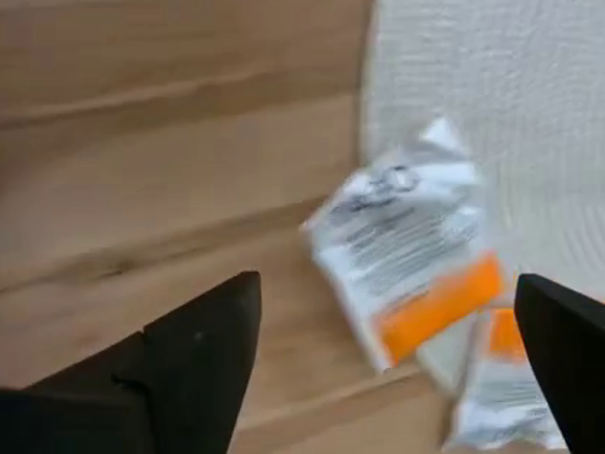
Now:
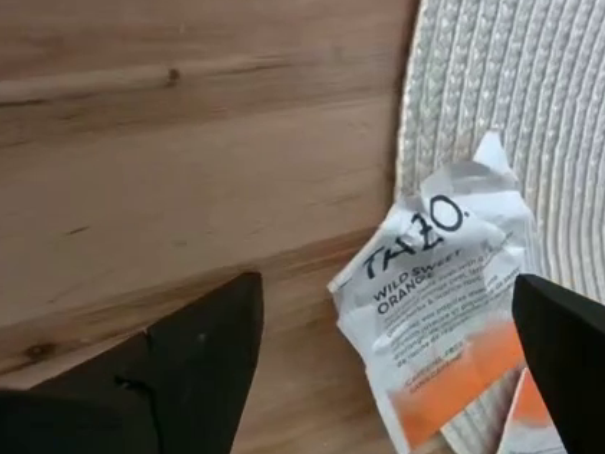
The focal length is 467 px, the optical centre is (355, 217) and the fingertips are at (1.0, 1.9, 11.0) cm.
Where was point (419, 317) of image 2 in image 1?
[387, 258]
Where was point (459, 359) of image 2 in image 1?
[426, 296]
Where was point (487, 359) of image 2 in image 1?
[452, 299]
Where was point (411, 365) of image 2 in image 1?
[385, 296]
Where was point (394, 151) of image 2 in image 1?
[356, 133]
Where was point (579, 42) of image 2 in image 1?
[523, 42]
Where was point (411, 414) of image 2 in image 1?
[389, 336]
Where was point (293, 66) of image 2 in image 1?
[282, 75]
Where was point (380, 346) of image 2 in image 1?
[356, 279]
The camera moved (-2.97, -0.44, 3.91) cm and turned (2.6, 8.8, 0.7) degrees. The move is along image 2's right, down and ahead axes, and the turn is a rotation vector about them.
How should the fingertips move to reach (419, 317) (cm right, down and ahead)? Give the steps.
In image 1: (387, 258)
Lens distortion: small
Corrected for the turn = (387, 258) rotated by (-2.6, -8.8, -0.7) degrees = (316, 280)
Shift in x = 316 - 419 = -103 px
Pixels from centre = 316 - 355 = -39 px
Depth = (focal length * move right - pixels from centre * move ahead) / shift = (467 * (-2.97) - (-39) * 3.91) / (-103) = (-1386.99 - (-152.49)) / (-103) = -1234.5 / (-103) = 12.0 cm
Right of the camera = (x - centre x) * depth / focal length = (419 - 355) * 12.0 / 467 = 1.6 cm
Down from the camera = (y - centre y) * depth / focal length = (317 - 217) * 12.0 / 467 = 2.6 cm
Offset = (right, down, depth) - fingertips = (1.6, 2.6, 12.0) - (1.0, 1.9, 11.0) = (0.6, 0.7, 1.0) cm
Is that point where the fingertips would close? maybe
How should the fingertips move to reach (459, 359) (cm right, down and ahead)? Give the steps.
In image 1: (426, 296)
Lens distortion: small
Corrected for the turn = (426, 296) rotated by (-2.6, -8.8, -0.7) degrees = (355, 317)
Shift in x = 355 - 459 = -104 px
Pixels from centre = 355 - 355 = 0 px
Depth = (focal length * move right - pixels from centre * move ahead) / shift = (467 * (-2.97) - 0 * 3.91) / (-104) = (-1386.99 - 0) / (-104) = -1386.99 / (-104) = 13.3 cm
Right of the camera = (x - centre x) * depth / focal length = (459 - 355) * 13.3 / 467 = 3.0 cm
Down from the camera = (y - centre y) * depth / focal length = (359 - 217) * 13.3 / 467 = 4.0 cm
Offset = (right, down, depth) - fingertips = (3.0, 4.0, 13.3) - (1.0, 1.9, 11.0) = (2.0, 2.1, 2.3) cm
Is that point where the fingertips would close? no
